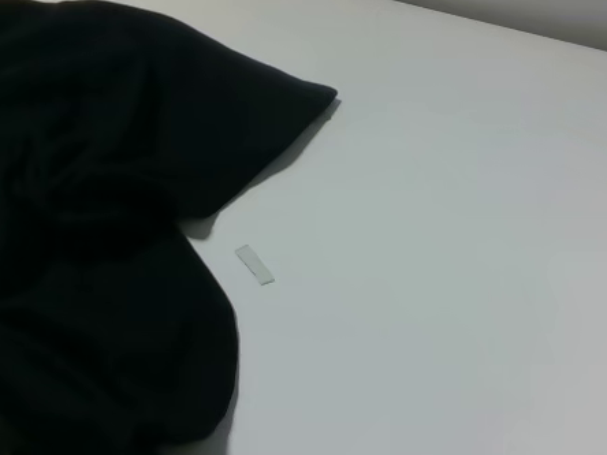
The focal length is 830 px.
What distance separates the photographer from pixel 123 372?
0.416 meters

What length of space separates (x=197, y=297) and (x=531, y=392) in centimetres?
18.6

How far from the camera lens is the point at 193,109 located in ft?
1.794

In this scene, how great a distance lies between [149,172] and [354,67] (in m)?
0.198

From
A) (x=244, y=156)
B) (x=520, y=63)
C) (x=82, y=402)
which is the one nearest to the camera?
(x=82, y=402)

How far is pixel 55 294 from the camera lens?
452mm

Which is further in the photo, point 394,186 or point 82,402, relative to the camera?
point 394,186

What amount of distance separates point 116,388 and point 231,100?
0.747ft

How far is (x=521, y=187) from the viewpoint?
1.809 feet

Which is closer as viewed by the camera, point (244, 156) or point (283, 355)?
point (283, 355)

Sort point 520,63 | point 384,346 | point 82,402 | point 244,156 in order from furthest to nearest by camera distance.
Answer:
1. point 520,63
2. point 244,156
3. point 384,346
4. point 82,402

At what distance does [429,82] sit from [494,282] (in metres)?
0.192

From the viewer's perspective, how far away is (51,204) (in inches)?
18.87

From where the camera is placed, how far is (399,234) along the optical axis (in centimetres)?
51.3

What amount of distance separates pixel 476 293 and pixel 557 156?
146 mm

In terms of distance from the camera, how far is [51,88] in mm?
530

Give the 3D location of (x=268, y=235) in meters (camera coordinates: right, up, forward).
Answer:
(-0.021, -0.005, 0.502)

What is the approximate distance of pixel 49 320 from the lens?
1.428 feet

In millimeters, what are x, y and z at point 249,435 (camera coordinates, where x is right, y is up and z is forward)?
(-27, -102, 407)

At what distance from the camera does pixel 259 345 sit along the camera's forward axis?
445 mm

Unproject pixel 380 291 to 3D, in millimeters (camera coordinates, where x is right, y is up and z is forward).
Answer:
(45, -37, 479)

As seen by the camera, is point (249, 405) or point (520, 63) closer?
point (249, 405)

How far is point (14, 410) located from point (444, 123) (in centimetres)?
35.1
